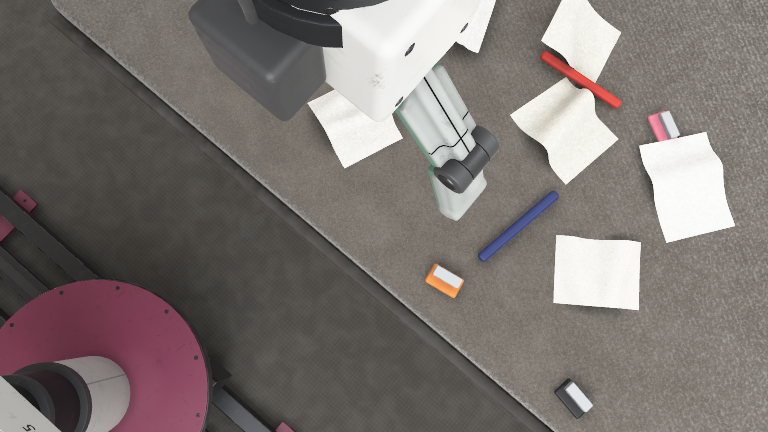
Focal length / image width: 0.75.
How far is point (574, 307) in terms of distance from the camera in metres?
0.759

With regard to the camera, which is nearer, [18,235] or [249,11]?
[249,11]

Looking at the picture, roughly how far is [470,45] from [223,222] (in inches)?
36.31

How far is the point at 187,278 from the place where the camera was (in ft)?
4.844

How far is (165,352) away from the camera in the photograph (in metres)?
1.194

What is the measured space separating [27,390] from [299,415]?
0.677 m

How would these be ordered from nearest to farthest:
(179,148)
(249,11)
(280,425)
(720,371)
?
(249,11) → (720,371) → (280,425) → (179,148)

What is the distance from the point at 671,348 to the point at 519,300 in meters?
0.208

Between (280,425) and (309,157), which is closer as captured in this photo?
(309,157)

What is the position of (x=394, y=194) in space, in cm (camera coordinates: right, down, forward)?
(1.4, -2.9, 77.4)

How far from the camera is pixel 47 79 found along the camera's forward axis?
154.7 cm

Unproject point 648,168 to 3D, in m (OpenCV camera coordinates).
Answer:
(0.360, -0.065, 0.788)

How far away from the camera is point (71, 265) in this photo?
56.31 inches

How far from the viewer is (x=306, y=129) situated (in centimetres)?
78.4

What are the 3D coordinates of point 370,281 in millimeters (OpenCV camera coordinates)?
(-19, 91, 800)

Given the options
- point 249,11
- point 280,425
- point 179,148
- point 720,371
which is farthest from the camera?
point 179,148

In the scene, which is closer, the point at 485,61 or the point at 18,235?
the point at 485,61

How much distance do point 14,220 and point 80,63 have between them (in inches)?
17.72

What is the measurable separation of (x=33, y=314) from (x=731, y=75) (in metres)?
1.337

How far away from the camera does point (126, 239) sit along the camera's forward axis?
1486mm

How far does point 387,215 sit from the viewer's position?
76.9cm

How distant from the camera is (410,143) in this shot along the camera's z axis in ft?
2.582

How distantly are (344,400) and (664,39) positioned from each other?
3.497 feet
